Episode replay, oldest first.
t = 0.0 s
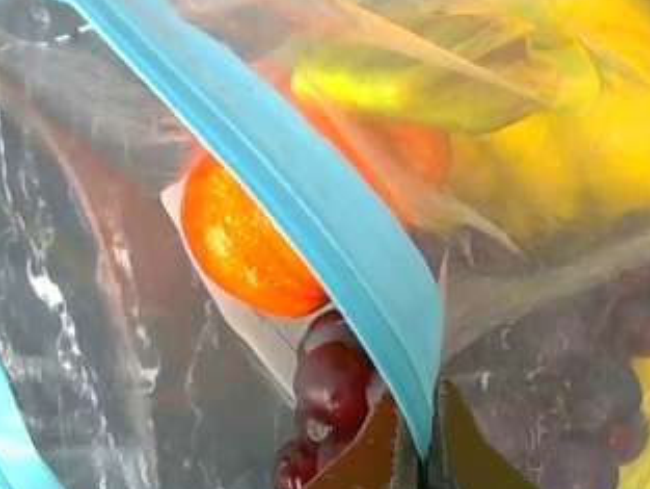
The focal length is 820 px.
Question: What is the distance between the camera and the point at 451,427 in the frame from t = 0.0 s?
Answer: 11.2 cm

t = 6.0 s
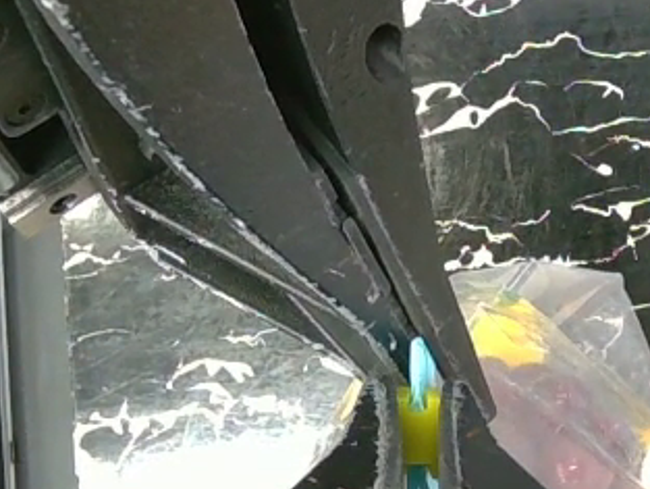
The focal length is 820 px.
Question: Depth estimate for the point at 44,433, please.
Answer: 39.2 cm

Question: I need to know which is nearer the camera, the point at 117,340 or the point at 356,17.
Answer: The point at 356,17

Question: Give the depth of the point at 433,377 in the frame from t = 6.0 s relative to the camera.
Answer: 14.2 cm

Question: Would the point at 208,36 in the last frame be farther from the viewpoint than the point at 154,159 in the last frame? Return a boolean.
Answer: False

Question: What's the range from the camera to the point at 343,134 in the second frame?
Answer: 12.6 cm

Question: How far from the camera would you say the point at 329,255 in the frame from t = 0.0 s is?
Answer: 10.3 cm

